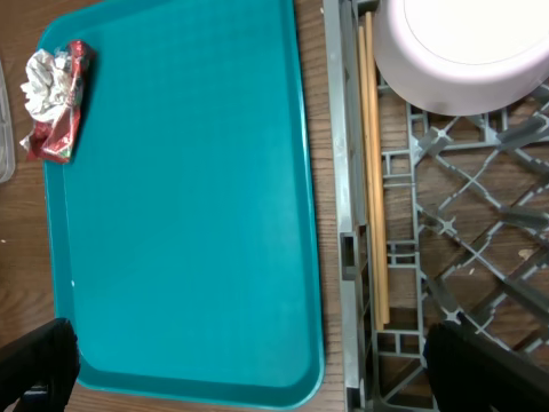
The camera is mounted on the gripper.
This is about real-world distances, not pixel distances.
Question: dist the spot at (520,204) to the spot at (237,223)?
Answer: 9.0 in

Question: Where along the depth axis is the spot at (237,223), counting from the camera?
Answer: 13.9 in

Question: So how far away from us is the spot at (353,247) in this picture?
Answer: 9.2 in

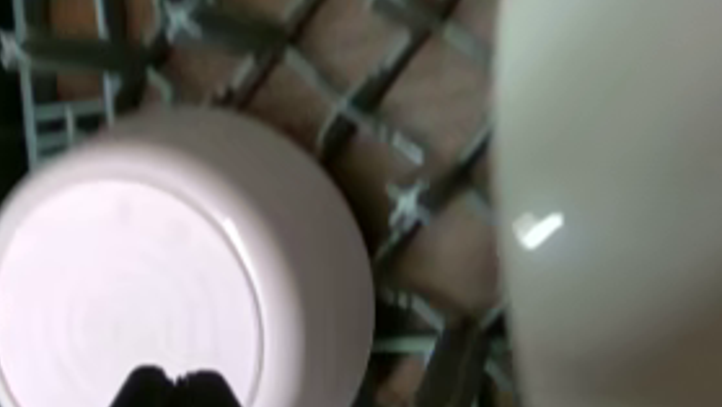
Question: dist the spot at (104,81) to the spot at (335,361)?
Answer: 5.4 in

Question: Where along the depth axis is the spot at (335,361), counting from the camera?
Answer: 9.1 in

Question: So how far away from us is the spot at (50,3) in this picture?
Answer: 12.1 in

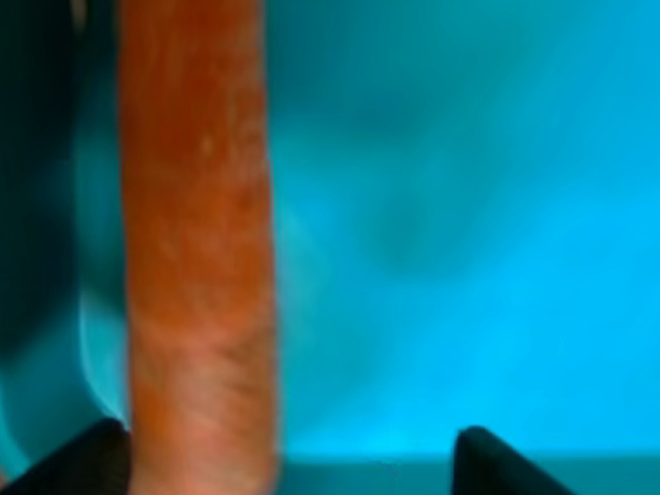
Question: dist the spot at (194,118) to the spot at (427,28)?
Answer: 1.6 in

Question: Where along the depth axis is the spot at (47,260), counting from the camera?
Answer: 3.7 in

Question: So how far away from us is the spot at (194,118) in this picture?
Answer: 2.8 in

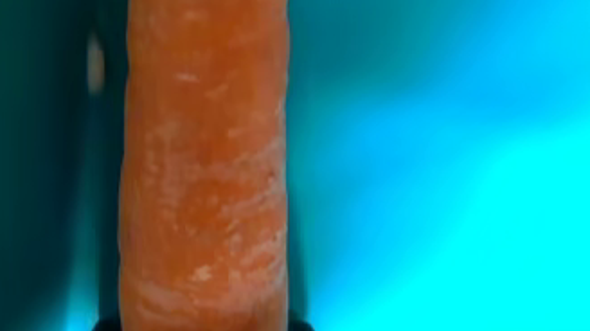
Question: dist the spot at (400,60) to the spot at (218,328)?
Answer: 1.7 in

Question: Where along the depth axis is the spot at (400,60), counting from the camera?
Answer: 3.3 in

Question: So how far away from us is the spot at (304,310) in this picture?
Answer: 3.9 in

